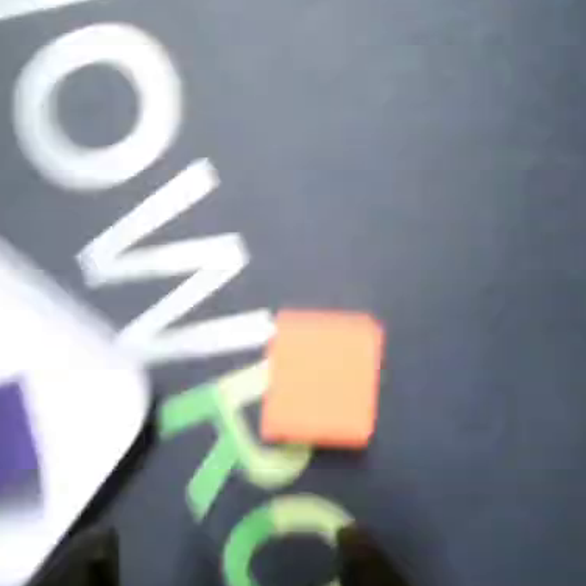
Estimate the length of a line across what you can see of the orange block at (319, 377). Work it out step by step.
Physical span ≈ 2.5 cm
Edges: (270, 373), (377, 383)
Span in pixels = √((377 - 270)² + (383 - 373)²) = 107 px
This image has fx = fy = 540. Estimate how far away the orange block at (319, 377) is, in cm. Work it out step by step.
Depth = focal length · physical span / span in pixels = 540 · 2.5 / 107 = 12.6 cm
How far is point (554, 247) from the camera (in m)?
0.140
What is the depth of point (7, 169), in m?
0.148
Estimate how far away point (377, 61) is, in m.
0.135
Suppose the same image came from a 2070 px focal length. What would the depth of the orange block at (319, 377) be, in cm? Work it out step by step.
Depth = focal length · physical span / span in pixels = 2070 · 2.5 / 107 = 48.4 cm
